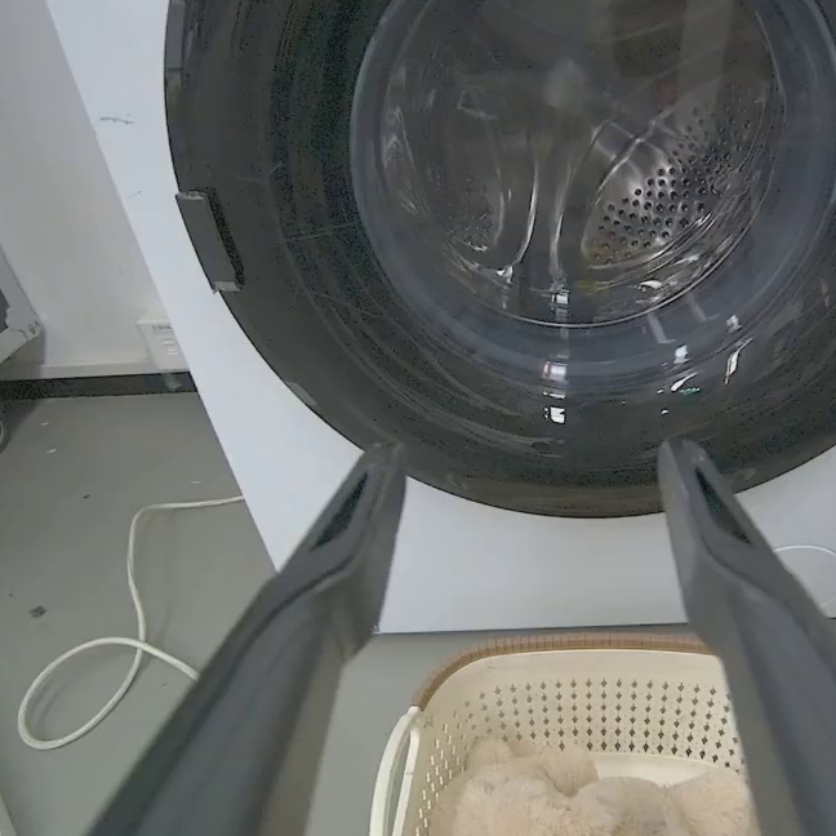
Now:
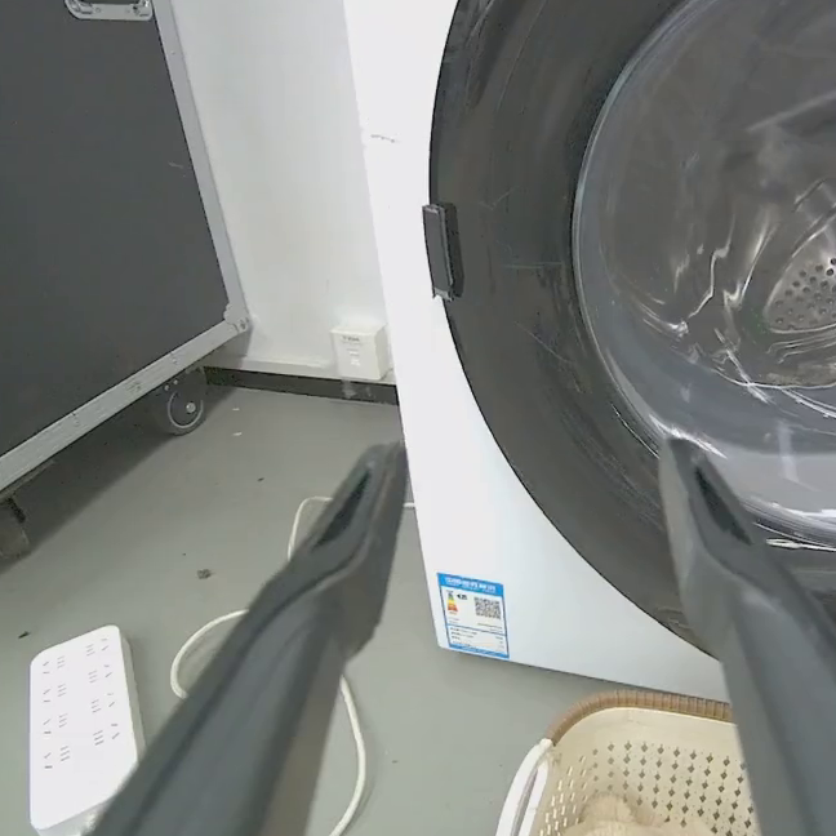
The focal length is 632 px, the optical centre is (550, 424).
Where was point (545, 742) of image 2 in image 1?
[412, 710]
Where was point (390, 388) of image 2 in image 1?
hidden
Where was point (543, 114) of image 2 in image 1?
[288, 81]
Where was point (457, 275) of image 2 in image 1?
[237, 262]
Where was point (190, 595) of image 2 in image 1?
[25, 638]
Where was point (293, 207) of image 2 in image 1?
[62, 190]
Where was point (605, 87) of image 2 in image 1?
[351, 46]
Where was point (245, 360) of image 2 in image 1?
[45, 367]
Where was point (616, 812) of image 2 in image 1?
[495, 753]
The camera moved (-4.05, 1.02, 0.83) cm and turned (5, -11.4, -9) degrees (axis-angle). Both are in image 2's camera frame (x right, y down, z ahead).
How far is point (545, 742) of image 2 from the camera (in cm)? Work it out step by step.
In image 1: (412, 710)
Lens distortion: small
With the camera's turn undone = (412, 710) rotated by (-5, 11.4, 9) degrees = (489, 753)
Disparity in x = 489 − 545 = -56 px
Pixels from centre = 489 − 550 = -61 px
Depth = (focal length × move right − pixels from centre × move ahead) / disparity = (632 × (-4.05) − (-61) × 0.83) / (-56) = (-2559.6 − (-50.63)) / (-56) = -2508.97 / (-56) = 44.8 cm
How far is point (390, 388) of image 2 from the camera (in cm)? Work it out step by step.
In image 1: hidden, so can't triangulate
Estimated depth ≈ 122.6 cm
